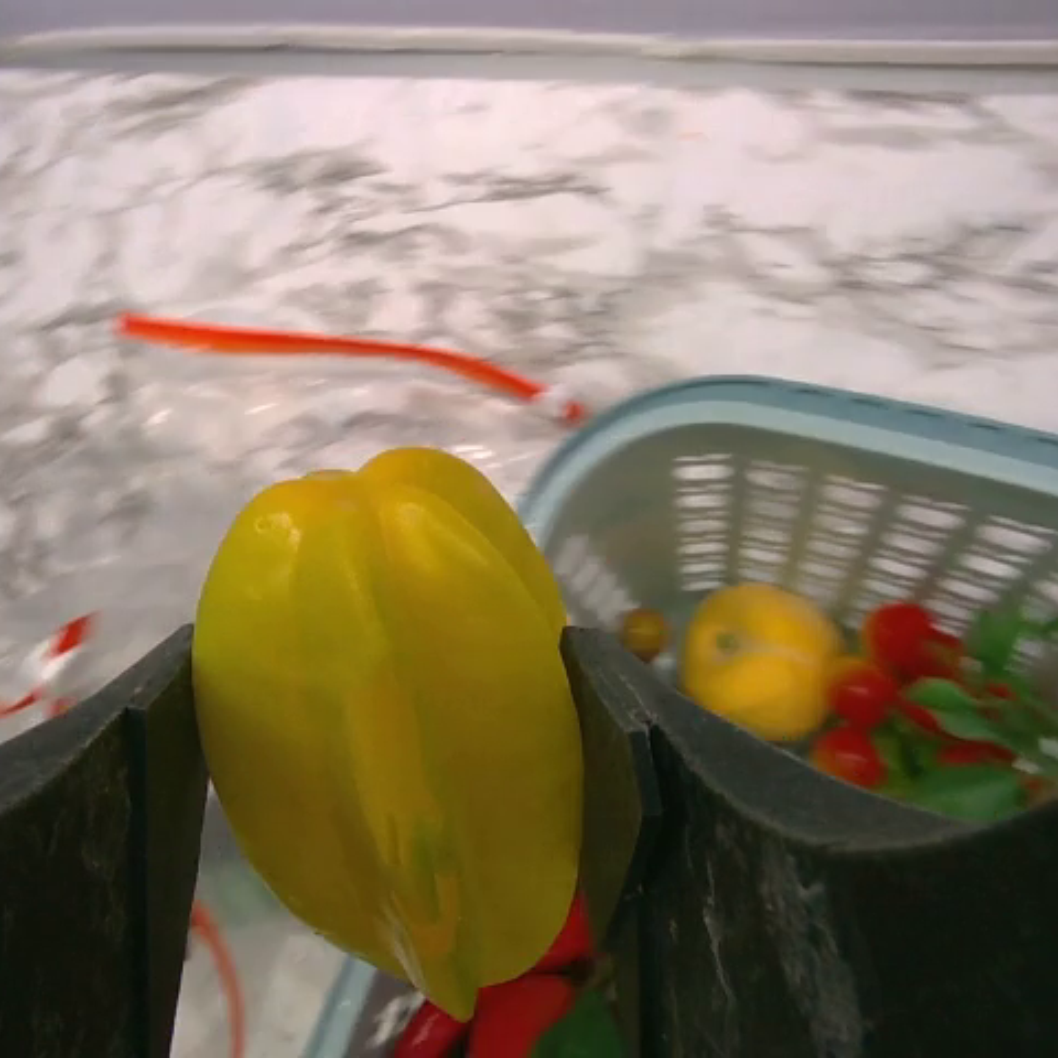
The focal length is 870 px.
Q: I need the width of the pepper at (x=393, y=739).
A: ~54 millimetres
